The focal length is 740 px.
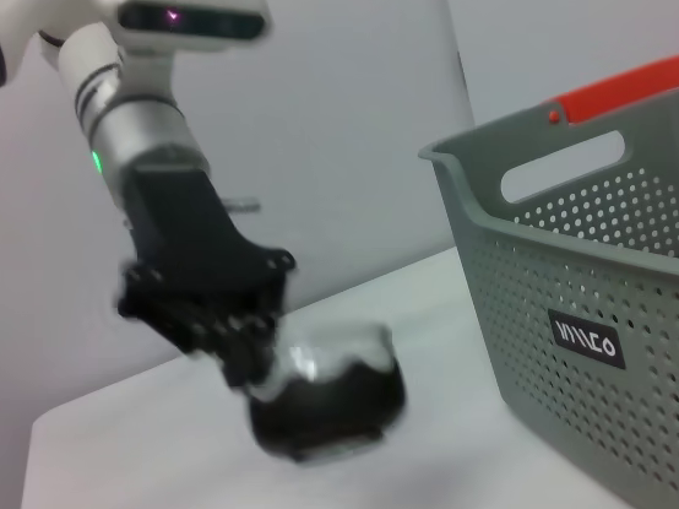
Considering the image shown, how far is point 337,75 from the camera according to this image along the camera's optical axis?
34.23 inches

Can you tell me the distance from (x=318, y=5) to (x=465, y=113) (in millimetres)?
225

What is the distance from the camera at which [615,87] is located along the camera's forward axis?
0.562m

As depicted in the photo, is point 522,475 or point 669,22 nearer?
point 522,475

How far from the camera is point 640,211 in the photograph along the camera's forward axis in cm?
57.9

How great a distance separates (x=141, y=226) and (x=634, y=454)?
28.0 centimetres

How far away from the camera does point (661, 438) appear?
346 millimetres

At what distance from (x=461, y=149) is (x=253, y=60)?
1.282 ft

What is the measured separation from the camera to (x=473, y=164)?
53.0 centimetres

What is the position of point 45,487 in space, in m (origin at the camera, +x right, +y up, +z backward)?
(-0.252, -0.200, -0.652)

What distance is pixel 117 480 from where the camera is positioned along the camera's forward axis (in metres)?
0.625

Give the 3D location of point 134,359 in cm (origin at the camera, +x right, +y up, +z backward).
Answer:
(-23.9, -12.3, -87.6)

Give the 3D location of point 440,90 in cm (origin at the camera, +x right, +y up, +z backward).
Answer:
(12.4, 20.2, -91.1)

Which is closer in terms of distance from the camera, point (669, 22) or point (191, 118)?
point (669, 22)

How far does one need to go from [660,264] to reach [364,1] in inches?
25.31

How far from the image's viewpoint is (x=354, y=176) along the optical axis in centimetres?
90.4

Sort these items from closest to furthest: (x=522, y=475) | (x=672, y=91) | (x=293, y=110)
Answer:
(x=522, y=475) < (x=672, y=91) < (x=293, y=110)

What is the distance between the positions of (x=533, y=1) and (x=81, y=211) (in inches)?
20.68

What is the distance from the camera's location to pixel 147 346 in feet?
2.878

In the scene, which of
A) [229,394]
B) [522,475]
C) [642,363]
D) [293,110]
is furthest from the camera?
[293,110]

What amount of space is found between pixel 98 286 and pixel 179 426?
0.773ft

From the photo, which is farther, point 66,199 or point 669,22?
point 66,199

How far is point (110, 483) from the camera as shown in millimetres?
623
